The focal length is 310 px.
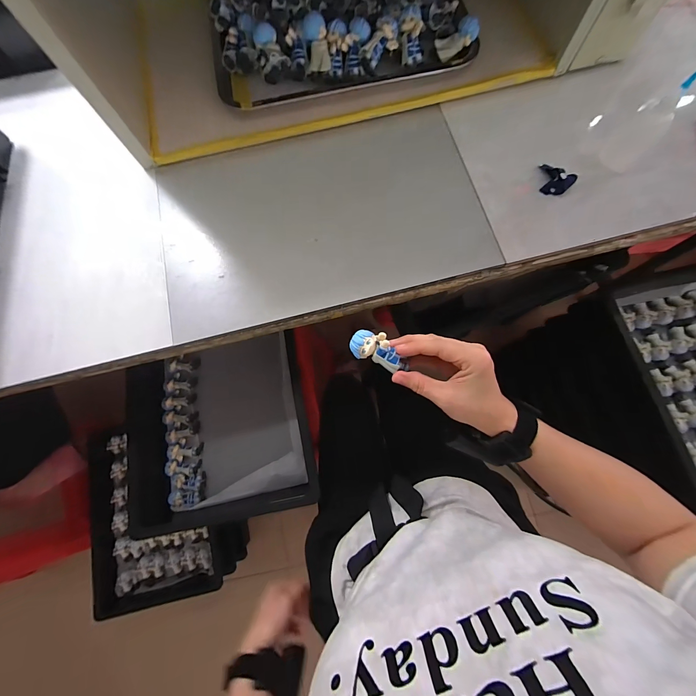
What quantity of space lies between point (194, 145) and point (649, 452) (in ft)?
2.682

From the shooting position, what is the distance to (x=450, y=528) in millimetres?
310

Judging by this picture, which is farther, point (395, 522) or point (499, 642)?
point (395, 522)

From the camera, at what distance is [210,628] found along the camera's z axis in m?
1.385

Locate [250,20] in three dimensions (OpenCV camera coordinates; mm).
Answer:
(-126, -421, 398)

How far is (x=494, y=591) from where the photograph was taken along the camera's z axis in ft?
0.725

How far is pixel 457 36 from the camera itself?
398 mm

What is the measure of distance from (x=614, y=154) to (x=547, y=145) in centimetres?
7.5

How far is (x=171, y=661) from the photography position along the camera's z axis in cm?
129.5

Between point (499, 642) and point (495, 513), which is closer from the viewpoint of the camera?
point (499, 642)

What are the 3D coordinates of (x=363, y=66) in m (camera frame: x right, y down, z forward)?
(0.020, -0.366, 0.402)

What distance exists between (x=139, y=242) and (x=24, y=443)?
75.5 centimetres

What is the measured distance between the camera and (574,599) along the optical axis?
199 mm

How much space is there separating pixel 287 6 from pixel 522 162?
36.1 centimetres

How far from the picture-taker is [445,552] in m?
0.276

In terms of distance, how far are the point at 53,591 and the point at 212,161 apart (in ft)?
5.599

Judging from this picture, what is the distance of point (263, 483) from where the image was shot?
0.542 m

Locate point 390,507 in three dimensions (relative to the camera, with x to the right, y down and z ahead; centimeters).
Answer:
(6.0, 22.5, 43.6)

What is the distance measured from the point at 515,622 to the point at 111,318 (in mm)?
478

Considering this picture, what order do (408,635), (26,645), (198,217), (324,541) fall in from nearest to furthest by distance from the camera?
(408,635), (198,217), (324,541), (26,645)

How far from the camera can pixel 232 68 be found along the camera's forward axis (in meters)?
0.425

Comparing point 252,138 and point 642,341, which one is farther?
point 642,341

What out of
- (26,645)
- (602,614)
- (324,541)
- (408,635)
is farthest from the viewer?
(26,645)
